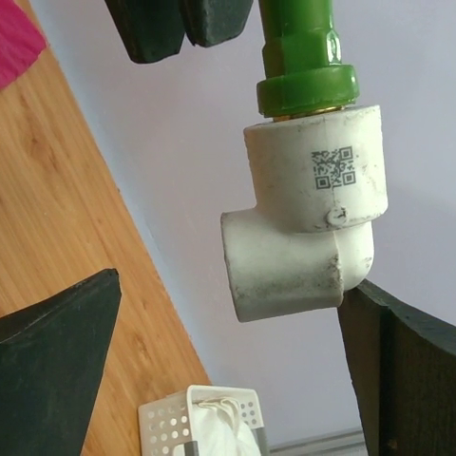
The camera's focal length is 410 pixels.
How wide is the white elbow fitting, so I know how far to open the claw? (in cm)

4.1 centimeters.

Depth estimate for the white elbow fitting, please. (in cm)

9.9 centimeters.

